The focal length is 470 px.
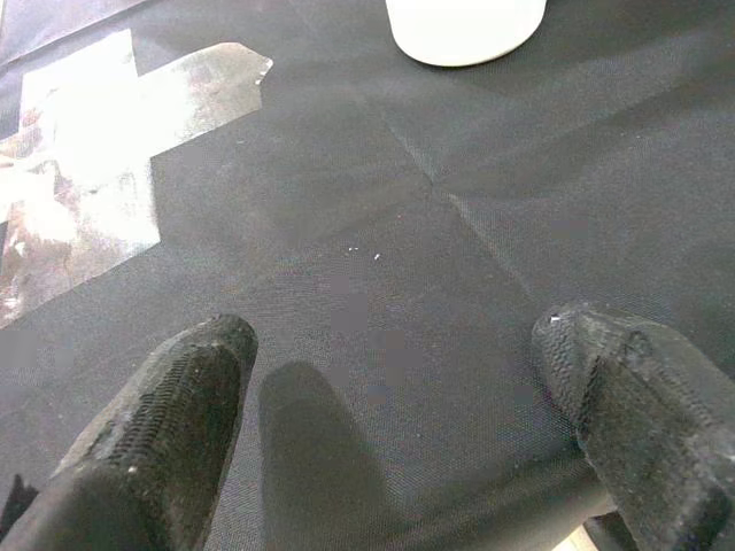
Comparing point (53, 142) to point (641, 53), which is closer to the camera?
point (641, 53)

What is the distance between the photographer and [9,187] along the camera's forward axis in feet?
0.609

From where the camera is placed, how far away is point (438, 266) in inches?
5.00

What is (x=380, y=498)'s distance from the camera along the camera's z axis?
0.331 feet

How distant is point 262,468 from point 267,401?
1.6 centimetres

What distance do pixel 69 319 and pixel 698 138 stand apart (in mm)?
194

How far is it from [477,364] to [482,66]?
0.109 m

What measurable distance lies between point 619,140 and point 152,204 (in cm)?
15.3

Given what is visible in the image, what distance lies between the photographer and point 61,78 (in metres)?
0.218

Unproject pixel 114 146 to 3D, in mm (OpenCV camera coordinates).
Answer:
(-102, -52, 185)

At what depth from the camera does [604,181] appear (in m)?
0.129

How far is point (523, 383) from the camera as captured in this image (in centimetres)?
10.7

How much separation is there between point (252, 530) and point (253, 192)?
101mm

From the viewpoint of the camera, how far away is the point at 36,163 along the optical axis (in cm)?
19.0

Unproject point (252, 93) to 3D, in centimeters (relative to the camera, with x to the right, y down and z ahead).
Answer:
(-4.6, -7.2, 18.3)

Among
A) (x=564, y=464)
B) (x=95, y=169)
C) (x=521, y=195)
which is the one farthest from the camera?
(x=95, y=169)

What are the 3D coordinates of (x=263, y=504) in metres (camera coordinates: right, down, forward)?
(-0.024, 0.051, 0.104)

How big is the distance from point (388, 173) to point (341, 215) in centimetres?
2.1

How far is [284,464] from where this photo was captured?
10.8 centimetres

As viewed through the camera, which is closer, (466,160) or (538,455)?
(538,455)

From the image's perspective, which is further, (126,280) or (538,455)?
(126,280)

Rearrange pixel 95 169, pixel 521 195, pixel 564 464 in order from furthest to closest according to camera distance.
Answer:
pixel 95 169 → pixel 521 195 → pixel 564 464

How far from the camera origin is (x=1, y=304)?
15.3 cm
